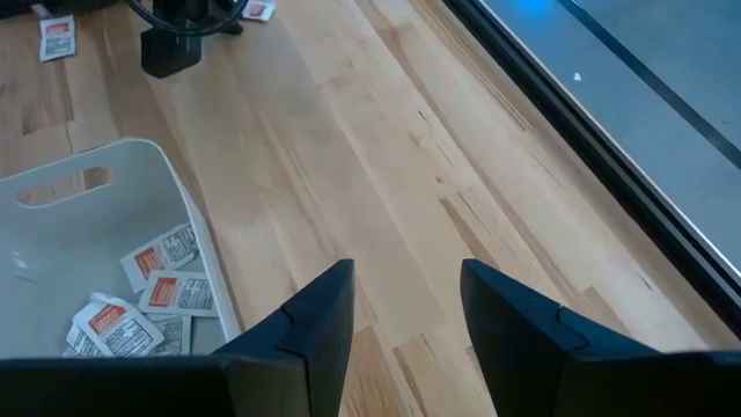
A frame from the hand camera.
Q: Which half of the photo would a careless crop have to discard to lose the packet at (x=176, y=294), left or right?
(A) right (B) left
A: B
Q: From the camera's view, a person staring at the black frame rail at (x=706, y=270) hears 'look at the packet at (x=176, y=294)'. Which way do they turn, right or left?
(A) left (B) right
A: A
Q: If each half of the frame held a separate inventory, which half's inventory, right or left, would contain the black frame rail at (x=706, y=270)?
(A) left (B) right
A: B
